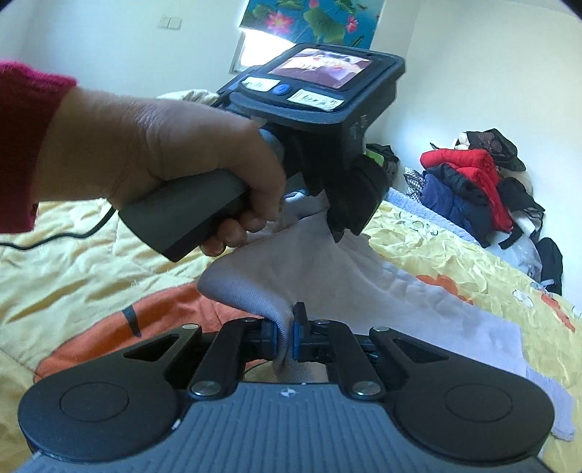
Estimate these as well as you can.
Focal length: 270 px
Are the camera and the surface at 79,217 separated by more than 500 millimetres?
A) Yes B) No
B
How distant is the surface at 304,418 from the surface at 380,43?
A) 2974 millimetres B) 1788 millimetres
A
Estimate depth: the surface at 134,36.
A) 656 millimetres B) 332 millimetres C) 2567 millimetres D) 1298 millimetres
D
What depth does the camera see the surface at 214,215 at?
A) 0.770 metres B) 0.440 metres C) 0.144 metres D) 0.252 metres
C
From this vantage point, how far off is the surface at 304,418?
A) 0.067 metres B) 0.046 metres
B
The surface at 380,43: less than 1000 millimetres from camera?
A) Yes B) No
B
